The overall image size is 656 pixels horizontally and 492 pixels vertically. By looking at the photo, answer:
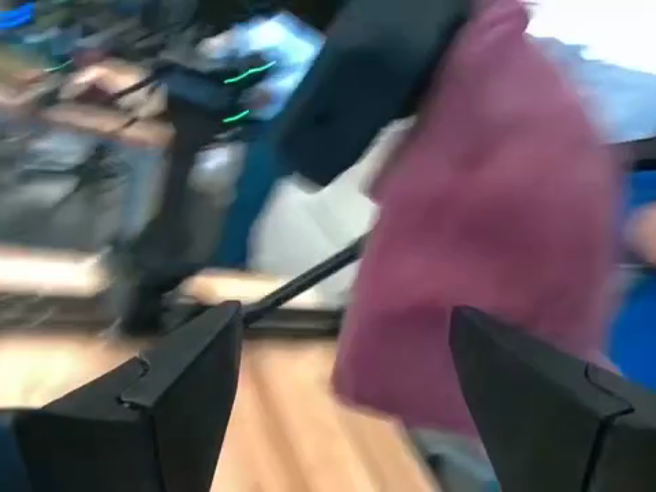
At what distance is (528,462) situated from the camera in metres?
0.08

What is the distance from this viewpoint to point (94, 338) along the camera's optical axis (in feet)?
2.01

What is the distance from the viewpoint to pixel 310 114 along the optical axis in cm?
13.3

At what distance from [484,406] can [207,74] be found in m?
0.43

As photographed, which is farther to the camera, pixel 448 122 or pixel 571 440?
pixel 448 122

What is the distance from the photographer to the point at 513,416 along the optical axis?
0.266 feet

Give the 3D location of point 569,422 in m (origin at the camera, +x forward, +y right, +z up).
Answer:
(0.067, 0.037, -0.027)

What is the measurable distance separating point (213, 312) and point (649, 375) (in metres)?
0.79

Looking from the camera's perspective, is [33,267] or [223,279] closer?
[33,267]

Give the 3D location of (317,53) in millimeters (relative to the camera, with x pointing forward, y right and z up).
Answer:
(127, -3, 55)

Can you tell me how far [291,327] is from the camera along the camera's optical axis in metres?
0.81

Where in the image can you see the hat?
[494, 234]

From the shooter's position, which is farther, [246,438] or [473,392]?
[246,438]

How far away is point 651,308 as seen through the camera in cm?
67.5

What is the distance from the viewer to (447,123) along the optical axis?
0.389 ft

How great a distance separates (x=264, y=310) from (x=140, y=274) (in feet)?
0.75

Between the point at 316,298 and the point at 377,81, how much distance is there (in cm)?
81.6

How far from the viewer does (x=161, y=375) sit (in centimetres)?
6.6
